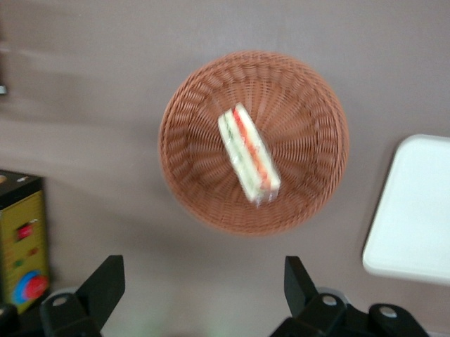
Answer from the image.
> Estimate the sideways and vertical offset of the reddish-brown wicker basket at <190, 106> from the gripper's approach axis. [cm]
The in-plane displacement from the gripper axis to the reddish-brown wicker basket at <190, 106> amounts to 4.4 centimeters left and 11.0 centimeters up.
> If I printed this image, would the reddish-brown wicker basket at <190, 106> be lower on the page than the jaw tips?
No.
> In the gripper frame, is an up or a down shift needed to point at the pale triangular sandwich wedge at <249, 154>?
In gripper coordinates, the vertical direction toward the pale triangular sandwich wedge at <249, 154> is up.
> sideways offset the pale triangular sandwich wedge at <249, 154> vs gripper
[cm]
4.5 centimeters right, more or less.
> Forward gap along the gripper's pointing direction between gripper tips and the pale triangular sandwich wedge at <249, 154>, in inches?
The pale triangular sandwich wedge at <249, 154> is 8.9 inches ahead.
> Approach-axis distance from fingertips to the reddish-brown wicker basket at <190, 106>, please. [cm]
About 29.2 centimeters along the axis.
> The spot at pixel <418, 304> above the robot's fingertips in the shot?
No.
